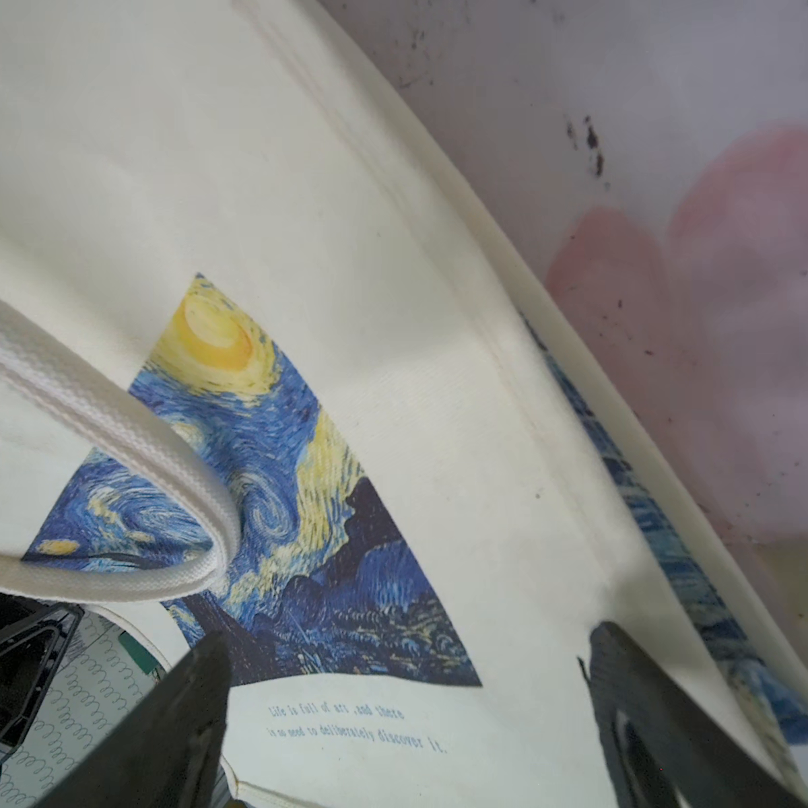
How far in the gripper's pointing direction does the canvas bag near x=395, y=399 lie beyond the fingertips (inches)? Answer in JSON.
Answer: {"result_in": 1.6}
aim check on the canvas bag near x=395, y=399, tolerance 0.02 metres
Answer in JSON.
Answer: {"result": false}
